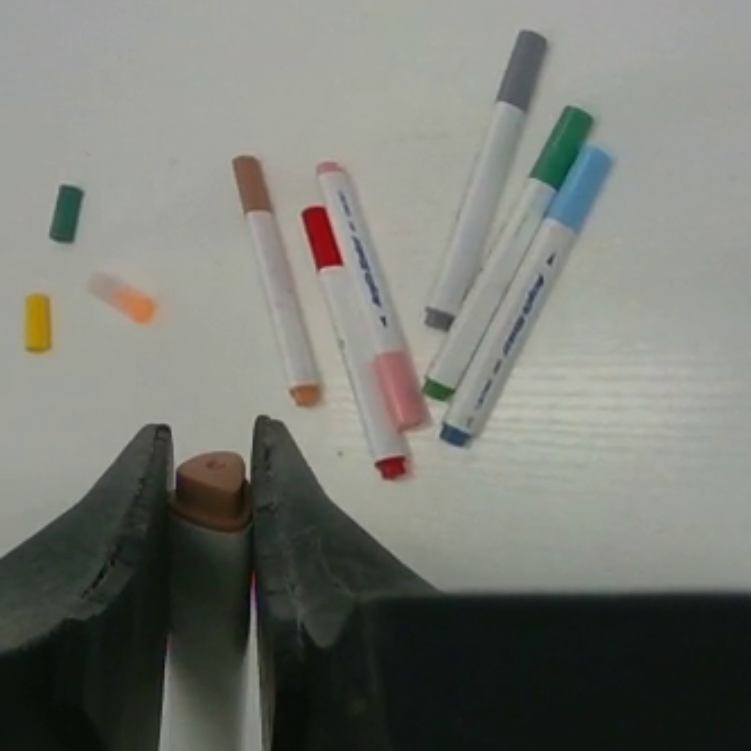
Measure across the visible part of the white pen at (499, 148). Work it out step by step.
Physical size ~ 12.1 cm
Opposite edges: (439, 328), (537, 35)
Apparent size = sqrt((537 - 439)**2 + (328 - 35)**2) = 309 px
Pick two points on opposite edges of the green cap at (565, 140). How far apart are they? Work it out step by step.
Physical size ~ 2.9 cm
Opposite edges: (545, 181), (580, 111)
Apparent size = sqrt((580 - 545)**2 + (181 - 111)**2) = 78 px
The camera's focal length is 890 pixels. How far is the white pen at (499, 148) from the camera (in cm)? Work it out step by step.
Distance = focal length * physical size / apparent size = 890 * 12.1 / 309 = 34.9 cm
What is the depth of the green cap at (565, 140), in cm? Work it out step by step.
Distance = focal length * physical size / apparent size = 890 * 2.9 / 78 = 33.1 cm
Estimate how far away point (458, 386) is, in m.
0.339
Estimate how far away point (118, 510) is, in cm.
10.2
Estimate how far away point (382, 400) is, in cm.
35.8
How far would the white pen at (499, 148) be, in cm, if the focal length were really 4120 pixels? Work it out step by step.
Distance = focal length * physical size / apparent size = 4120 * 12.1 / 309 = 161.3 cm
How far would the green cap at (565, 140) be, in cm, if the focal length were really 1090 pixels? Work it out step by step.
Distance = focal length * physical size / apparent size = 1090 * 2.9 / 78 = 40.5 cm
